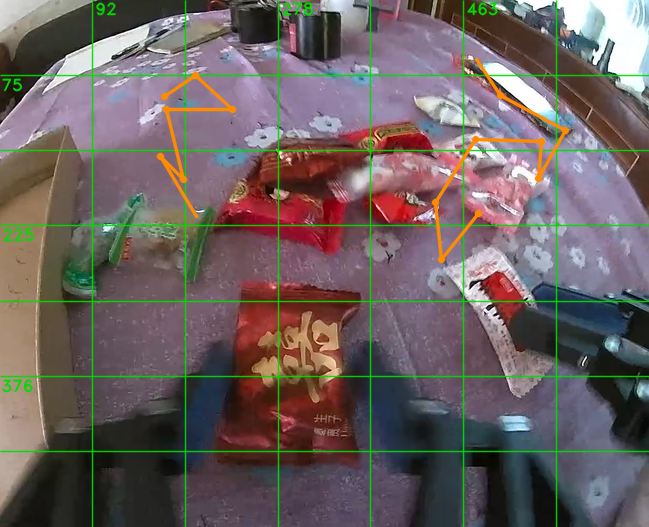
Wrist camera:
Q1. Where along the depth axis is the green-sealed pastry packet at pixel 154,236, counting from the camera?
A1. 0.133 metres

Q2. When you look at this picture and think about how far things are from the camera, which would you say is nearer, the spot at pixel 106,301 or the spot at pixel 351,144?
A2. the spot at pixel 106,301

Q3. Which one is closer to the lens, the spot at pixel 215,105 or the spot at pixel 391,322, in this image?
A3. the spot at pixel 391,322

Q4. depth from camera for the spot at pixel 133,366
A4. 0.108 metres

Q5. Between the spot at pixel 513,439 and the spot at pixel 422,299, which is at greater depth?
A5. the spot at pixel 422,299

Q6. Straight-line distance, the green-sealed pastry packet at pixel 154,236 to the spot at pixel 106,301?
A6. 0.041 metres

